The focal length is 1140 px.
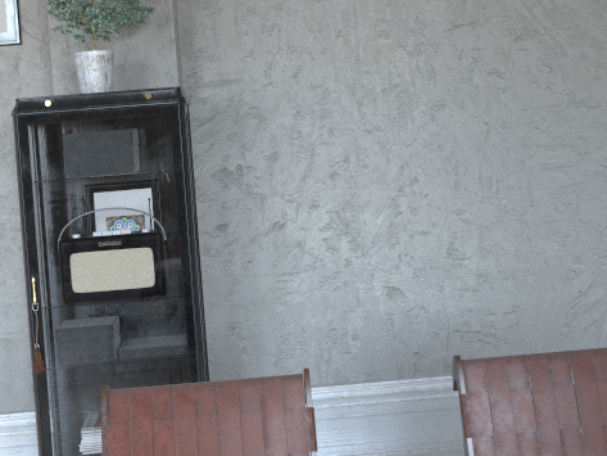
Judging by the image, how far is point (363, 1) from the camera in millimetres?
4390

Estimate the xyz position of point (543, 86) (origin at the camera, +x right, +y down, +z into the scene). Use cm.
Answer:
(95, -56, 446)

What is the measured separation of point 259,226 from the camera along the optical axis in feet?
14.6

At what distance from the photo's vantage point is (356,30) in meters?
4.40

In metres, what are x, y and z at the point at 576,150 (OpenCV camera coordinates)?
(1.08, -0.31, 4.49)

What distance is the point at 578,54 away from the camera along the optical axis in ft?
14.6

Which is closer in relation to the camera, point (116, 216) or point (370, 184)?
point (116, 216)

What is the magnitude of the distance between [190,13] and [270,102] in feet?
1.52

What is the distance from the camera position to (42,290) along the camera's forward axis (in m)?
3.81

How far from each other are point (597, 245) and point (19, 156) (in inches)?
88.9

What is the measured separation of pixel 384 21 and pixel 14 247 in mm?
1681

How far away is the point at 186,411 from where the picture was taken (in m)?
2.74

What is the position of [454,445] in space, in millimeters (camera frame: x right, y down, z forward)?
(591, 842, 4537)

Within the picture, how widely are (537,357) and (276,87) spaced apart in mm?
1930

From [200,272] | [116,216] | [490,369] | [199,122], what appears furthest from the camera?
[199,122]

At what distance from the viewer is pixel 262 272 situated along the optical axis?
4.46 m

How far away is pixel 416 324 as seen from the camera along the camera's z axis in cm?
451

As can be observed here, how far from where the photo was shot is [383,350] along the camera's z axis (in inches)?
178

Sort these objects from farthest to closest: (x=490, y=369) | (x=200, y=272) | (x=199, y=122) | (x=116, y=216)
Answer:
(x=199, y=122)
(x=200, y=272)
(x=116, y=216)
(x=490, y=369)

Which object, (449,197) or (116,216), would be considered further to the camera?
(449,197)

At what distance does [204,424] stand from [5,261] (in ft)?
6.35

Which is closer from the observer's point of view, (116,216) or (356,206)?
(116,216)

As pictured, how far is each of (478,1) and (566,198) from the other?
850 mm
